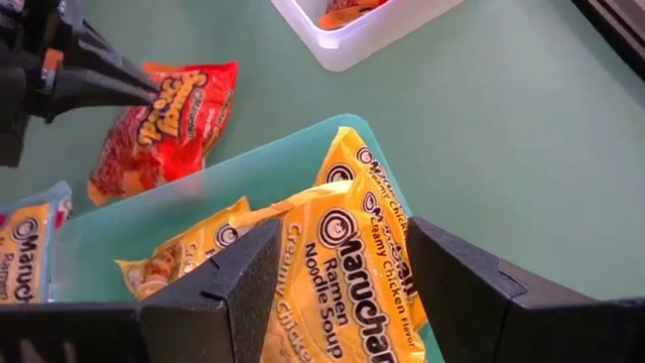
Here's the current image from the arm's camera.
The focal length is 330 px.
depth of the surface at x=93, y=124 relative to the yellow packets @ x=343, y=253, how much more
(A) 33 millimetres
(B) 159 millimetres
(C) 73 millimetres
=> B
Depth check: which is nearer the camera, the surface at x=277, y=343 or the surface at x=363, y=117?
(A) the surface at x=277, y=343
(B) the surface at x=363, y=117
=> A
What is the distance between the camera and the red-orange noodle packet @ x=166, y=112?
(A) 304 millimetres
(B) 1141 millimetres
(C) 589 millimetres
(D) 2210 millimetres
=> A
